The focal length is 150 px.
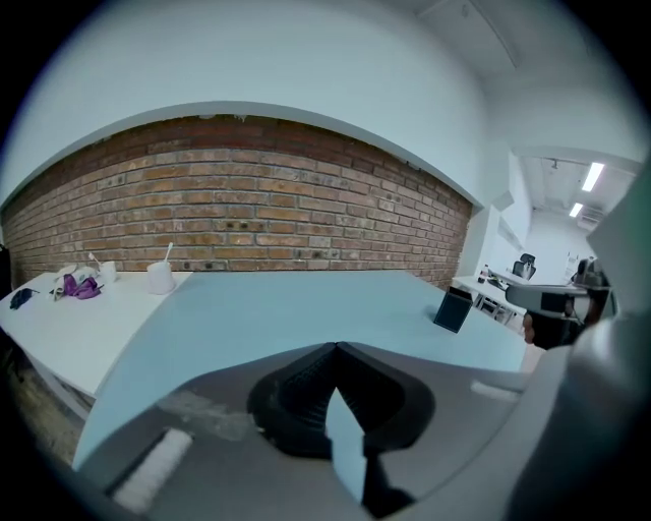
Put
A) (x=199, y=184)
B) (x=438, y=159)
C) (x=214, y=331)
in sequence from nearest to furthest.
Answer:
(x=214, y=331) < (x=199, y=184) < (x=438, y=159)

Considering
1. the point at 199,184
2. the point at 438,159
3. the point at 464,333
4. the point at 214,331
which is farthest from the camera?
the point at 438,159

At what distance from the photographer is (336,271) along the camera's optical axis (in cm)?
79.2

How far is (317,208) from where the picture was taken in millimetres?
664

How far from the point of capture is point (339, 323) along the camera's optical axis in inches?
15.95

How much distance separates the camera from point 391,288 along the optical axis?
2.174 ft

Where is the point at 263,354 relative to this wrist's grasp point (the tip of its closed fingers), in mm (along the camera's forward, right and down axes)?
(164, -138, 130)

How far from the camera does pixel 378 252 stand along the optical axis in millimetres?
861

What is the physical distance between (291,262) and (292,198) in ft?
0.93

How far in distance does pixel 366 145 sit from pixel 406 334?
820 millimetres

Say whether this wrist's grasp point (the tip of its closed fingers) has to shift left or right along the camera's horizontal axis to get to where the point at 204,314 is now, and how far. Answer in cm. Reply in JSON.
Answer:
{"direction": "left", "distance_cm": 34.1}

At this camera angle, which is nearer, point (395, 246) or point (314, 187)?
point (314, 187)

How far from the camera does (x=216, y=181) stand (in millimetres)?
486

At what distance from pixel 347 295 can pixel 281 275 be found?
0.30 metres

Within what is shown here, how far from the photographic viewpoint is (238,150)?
1.551 feet

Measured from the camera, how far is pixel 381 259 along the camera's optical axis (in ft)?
2.91

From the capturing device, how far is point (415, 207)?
84.8cm

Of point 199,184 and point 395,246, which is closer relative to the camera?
point 199,184

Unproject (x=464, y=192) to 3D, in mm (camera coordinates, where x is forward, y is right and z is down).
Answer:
(856, 1013, -535)

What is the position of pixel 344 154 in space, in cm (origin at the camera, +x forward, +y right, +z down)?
(61.5, 7.5, -50.9)

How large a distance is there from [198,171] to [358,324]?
80.2 cm

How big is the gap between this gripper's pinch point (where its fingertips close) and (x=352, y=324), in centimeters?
32.3

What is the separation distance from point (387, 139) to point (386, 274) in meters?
0.67

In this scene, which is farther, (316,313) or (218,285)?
(218,285)

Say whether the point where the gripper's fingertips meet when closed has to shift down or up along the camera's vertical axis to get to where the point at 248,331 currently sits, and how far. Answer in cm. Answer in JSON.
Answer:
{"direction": "down", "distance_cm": 10.6}

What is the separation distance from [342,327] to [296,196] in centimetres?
53.8

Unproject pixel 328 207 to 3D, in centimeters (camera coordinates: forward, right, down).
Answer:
(67.8, 0.1, -26.5)
